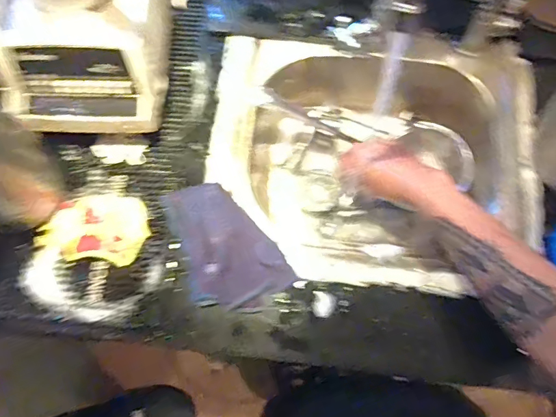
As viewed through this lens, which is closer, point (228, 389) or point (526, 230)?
point (526, 230)

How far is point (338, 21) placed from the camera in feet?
1.82

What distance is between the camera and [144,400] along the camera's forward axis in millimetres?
1300

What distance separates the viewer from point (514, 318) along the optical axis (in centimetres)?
40.8

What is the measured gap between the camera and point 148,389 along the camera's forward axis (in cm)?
130.6

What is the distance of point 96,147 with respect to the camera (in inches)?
22.81

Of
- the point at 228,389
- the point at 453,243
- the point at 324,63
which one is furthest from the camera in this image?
the point at 228,389

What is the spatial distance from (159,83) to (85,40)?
0.09 metres

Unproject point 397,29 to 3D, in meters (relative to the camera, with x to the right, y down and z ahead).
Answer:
(0.095, -0.143, 0.351)

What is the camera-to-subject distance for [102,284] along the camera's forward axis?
1.749ft

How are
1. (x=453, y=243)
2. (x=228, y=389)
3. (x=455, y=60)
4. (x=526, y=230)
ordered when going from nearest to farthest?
(x=453, y=243) → (x=526, y=230) → (x=455, y=60) → (x=228, y=389)

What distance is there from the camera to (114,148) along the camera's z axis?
57.7cm

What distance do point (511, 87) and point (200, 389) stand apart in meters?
1.19

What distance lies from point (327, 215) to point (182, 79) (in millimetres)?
283

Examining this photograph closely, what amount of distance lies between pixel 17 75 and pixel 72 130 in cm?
8.3

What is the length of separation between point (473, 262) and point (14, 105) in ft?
1.77

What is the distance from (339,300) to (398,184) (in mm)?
152

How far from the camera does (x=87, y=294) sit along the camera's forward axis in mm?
529

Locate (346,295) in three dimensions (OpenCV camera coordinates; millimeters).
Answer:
(79, 101, 521)

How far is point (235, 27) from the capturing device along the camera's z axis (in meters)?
0.63

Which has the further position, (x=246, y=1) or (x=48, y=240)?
(x=246, y=1)

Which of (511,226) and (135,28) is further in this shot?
(511,226)

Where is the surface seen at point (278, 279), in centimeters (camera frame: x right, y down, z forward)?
(0.1, 8.3, 52.9)
